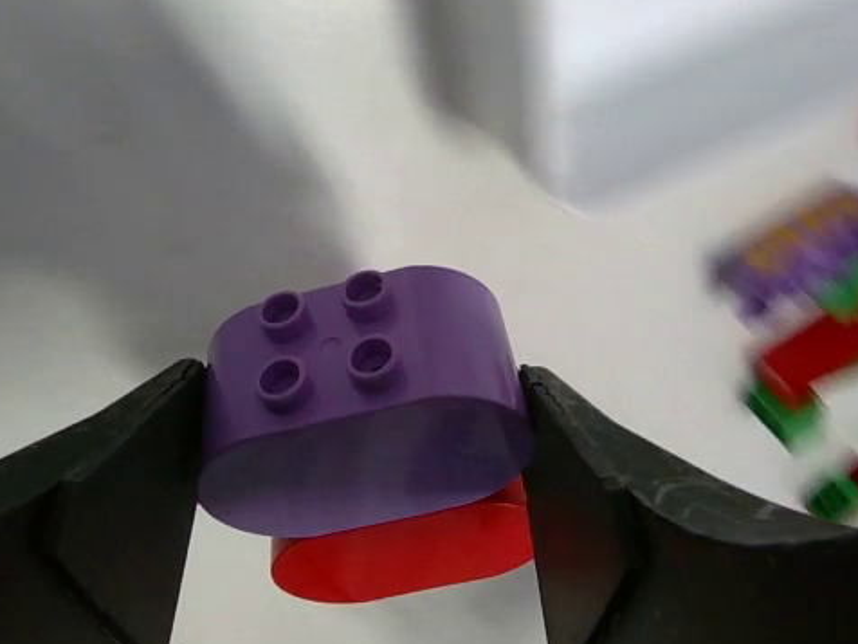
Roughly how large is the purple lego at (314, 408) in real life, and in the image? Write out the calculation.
Actual size ~ 5.6 cm
Edge pixels: (205, 432), (514, 366)
Apparent size = sqrt((514 - 205)**2 + (432 - 366)**2) = 316 px
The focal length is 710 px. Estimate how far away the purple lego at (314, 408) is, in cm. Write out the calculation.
Distance = focal length * actual size / apparent size = 710 * 5.6 / 316 = 12.6 cm
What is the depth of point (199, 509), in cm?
26.2
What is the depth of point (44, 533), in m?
0.076
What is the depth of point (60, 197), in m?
0.164
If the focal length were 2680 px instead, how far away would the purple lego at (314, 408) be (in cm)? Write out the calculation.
Distance = focal length * actual size / apparent size = 2680 * 5.6 / 316 = 47.5 cm
